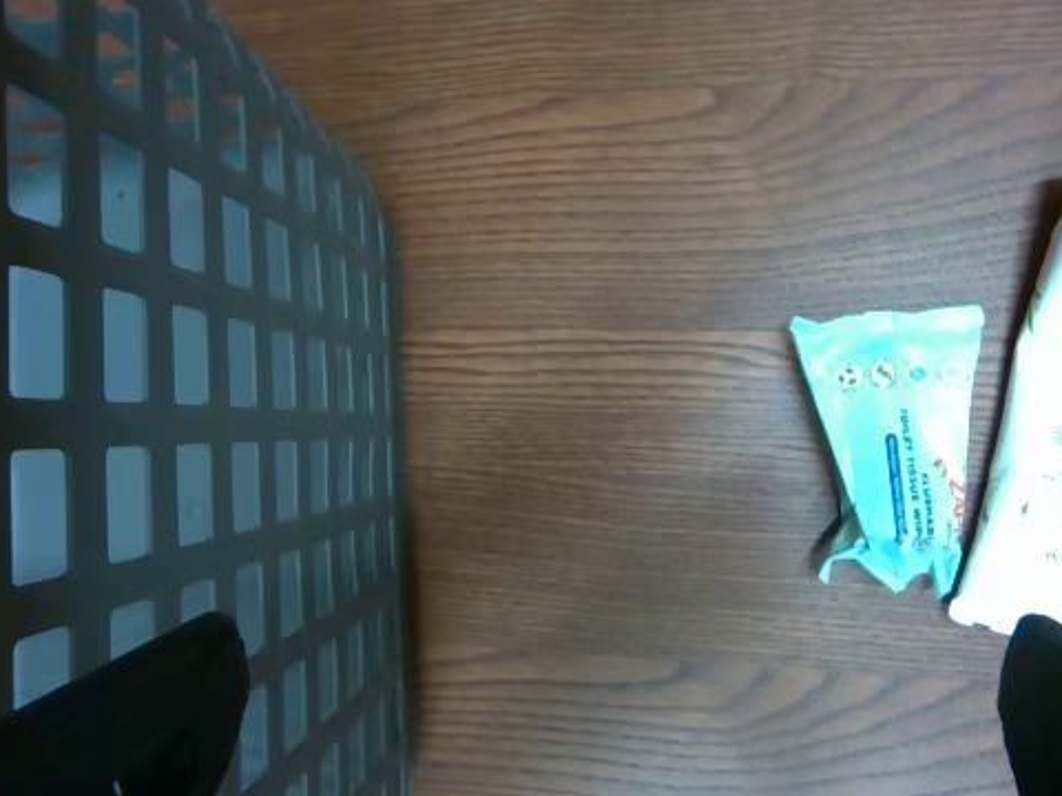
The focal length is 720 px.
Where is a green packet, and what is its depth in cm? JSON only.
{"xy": [886, 361], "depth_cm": 31.5}
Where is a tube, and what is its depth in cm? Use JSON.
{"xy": [1058, 564], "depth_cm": 30.6}
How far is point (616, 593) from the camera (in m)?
0.360
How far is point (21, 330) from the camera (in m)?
0.133
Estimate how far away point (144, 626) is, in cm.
16.3
